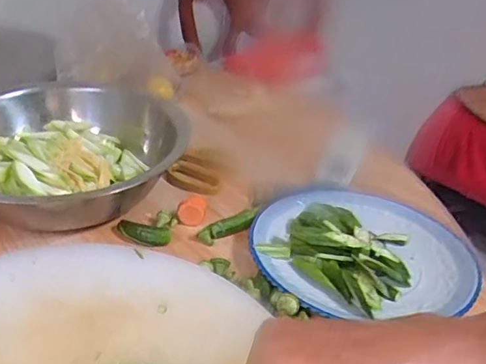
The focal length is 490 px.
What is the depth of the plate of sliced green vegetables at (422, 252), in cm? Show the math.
Edge pixels: (251, 252), (476, 254)
Actual size ≈ 25.6 cm
Apparent size = √((476 - 251)² + (254 - 252)²) = 225 px
Depth = focal length × actual size / apparent size = 490 × 25.6 / 225 = 55.8 cm
